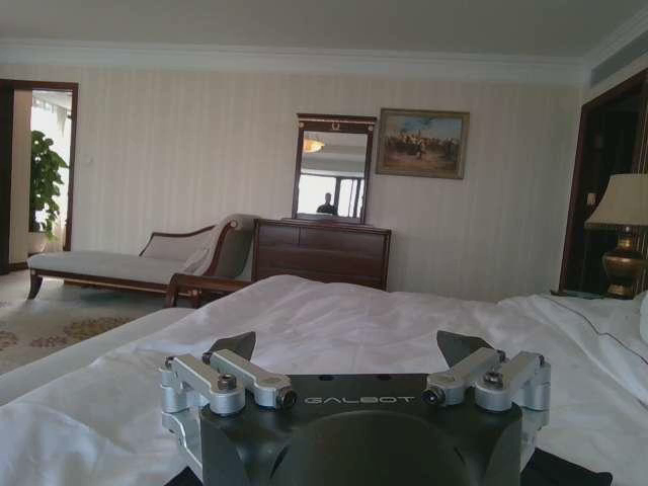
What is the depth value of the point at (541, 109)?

133.3in

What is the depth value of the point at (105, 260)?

130.5in

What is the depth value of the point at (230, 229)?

120.2in

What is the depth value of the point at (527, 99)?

133.6in

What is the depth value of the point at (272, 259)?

128.5in

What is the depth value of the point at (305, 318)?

45.1in

